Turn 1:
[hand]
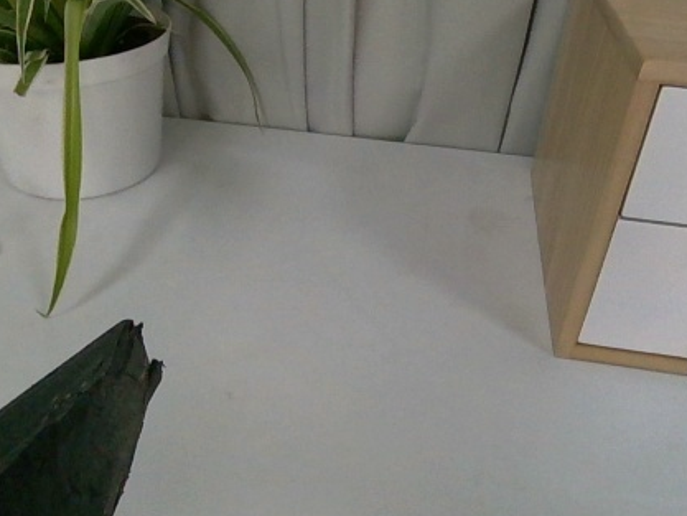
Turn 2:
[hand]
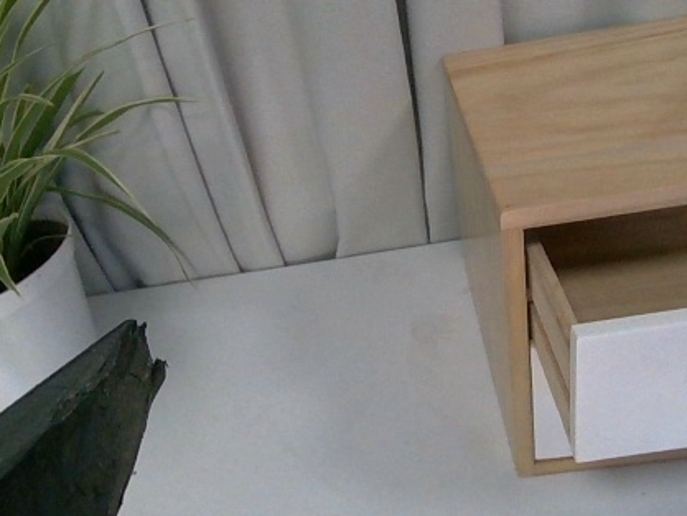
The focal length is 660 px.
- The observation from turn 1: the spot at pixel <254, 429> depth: 39.6 cm
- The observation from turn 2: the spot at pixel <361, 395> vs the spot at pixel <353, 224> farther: The spot at pixel <353, 224>
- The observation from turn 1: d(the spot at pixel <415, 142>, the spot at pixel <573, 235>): 30.1 cm
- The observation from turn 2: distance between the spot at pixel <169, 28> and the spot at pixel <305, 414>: 33.9 cm
